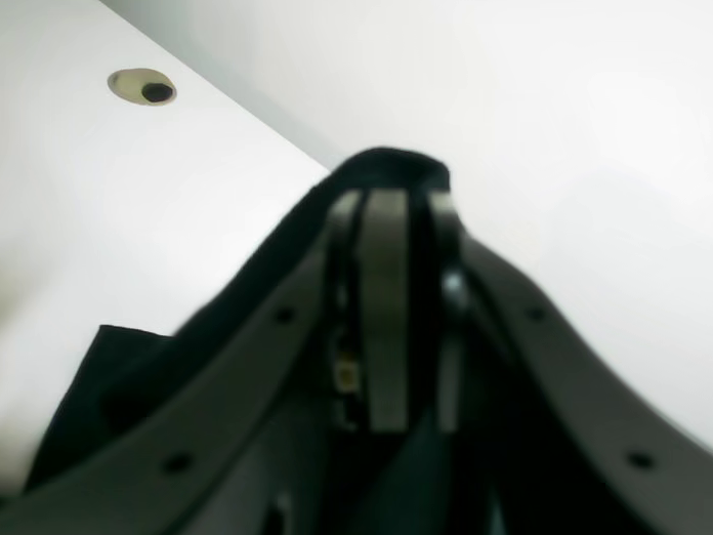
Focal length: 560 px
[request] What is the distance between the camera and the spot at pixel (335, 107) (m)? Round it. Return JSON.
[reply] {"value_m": 0.71}
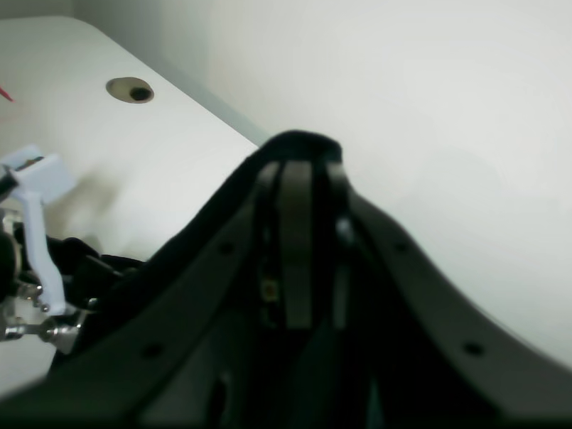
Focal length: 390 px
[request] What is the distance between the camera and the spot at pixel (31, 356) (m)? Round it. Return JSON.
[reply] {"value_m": 0.33}
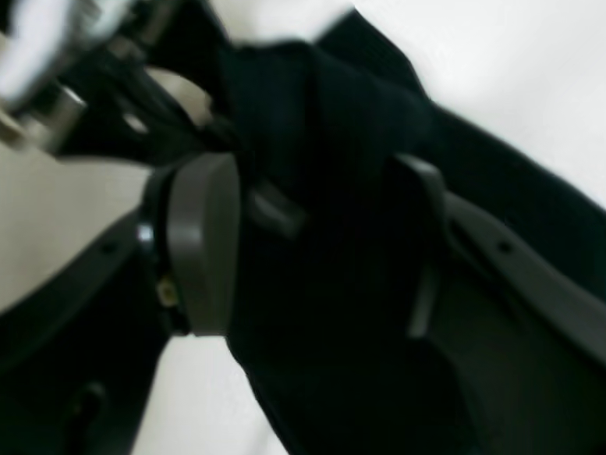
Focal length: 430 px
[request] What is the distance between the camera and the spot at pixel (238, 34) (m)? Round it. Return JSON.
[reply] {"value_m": 0.29}
